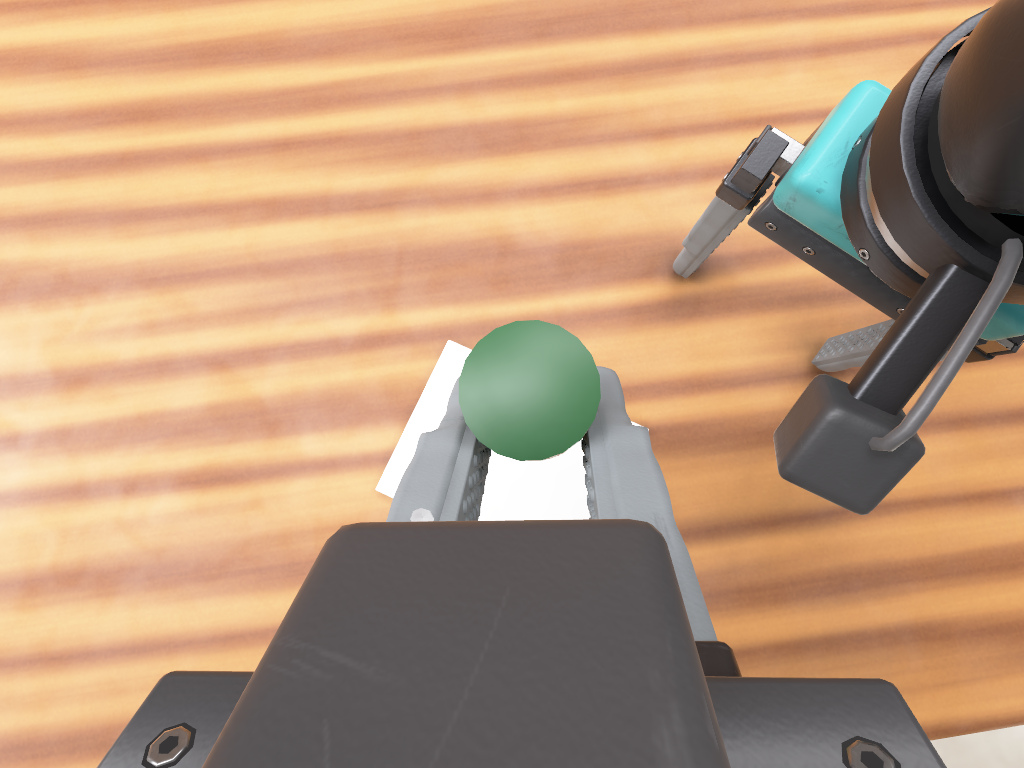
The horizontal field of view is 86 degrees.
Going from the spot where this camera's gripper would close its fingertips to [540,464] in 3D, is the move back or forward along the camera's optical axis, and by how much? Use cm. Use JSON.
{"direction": "forward", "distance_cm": 12.1}

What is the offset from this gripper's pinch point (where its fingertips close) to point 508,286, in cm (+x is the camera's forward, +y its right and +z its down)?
(14.1, -1.0, -5.8)

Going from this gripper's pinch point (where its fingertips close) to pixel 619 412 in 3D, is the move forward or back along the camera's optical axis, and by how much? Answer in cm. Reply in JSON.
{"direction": "back", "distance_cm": 3.3}

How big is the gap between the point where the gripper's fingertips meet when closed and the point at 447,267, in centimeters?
16.5

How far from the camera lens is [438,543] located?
48 millimetres

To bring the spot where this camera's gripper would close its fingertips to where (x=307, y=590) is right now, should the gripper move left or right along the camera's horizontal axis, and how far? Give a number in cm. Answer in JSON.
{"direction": "left", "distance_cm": 2.4}

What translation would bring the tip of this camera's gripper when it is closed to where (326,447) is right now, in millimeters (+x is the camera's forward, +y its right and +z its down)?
(126, -108, 31)

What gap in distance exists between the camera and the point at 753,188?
195mm

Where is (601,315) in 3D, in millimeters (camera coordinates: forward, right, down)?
(307, 50, -38)

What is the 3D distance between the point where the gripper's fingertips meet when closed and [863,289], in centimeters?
11.9

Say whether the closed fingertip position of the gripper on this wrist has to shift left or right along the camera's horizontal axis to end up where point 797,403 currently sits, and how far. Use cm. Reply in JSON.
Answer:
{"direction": "right", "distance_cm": 6.9}

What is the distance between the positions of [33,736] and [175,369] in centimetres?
19.2

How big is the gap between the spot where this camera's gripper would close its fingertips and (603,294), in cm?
15.7

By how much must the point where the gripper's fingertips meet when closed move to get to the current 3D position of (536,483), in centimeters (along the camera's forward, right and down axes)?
(12.0, 0.5, 5.0)

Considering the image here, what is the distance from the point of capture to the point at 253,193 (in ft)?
1.047

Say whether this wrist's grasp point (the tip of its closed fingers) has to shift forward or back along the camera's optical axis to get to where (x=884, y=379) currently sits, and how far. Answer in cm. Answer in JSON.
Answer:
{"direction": "back", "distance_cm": 3.6}

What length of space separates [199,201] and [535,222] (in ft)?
0.643

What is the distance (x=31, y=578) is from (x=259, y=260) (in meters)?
0.203

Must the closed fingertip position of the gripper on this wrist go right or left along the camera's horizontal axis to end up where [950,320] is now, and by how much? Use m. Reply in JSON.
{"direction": "right", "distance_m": 0.094}

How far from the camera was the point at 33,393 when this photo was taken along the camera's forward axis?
0.982 ft
